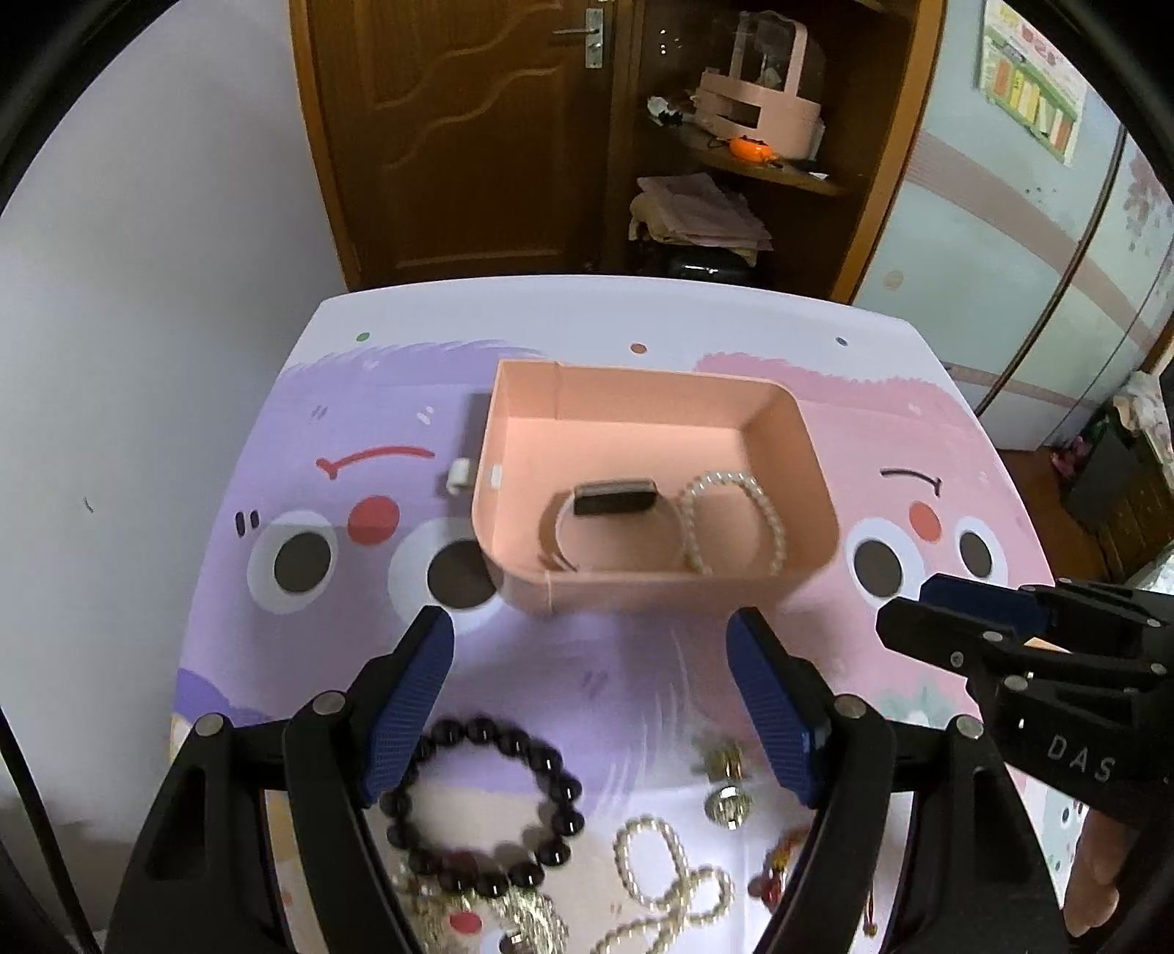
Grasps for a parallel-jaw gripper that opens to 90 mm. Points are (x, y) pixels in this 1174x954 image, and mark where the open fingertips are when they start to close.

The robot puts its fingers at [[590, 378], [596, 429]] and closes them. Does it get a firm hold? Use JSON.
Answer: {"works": true}

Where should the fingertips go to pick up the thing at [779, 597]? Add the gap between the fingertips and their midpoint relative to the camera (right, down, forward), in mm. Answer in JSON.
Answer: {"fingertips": [[673, 558], [678, 649]], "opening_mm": 46, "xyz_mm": [43, 49, 207]}

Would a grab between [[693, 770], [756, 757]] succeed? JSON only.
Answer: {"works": true}

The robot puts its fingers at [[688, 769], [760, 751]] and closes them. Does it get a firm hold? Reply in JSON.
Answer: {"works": true}

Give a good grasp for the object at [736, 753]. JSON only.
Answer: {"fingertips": [[694, 769], [756, 755]]}

